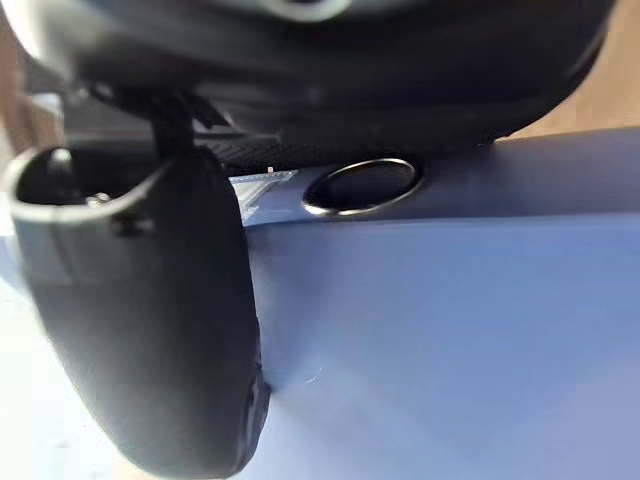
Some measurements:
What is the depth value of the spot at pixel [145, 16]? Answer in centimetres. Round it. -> 4 centimetres
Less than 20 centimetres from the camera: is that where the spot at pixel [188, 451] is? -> yes
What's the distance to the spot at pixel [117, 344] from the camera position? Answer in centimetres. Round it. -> 5 centimetres
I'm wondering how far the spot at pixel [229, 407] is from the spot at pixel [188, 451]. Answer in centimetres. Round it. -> 2 centimetres
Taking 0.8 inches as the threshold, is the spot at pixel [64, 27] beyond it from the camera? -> yes
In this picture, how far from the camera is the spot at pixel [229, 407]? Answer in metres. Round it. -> 0.06 metres
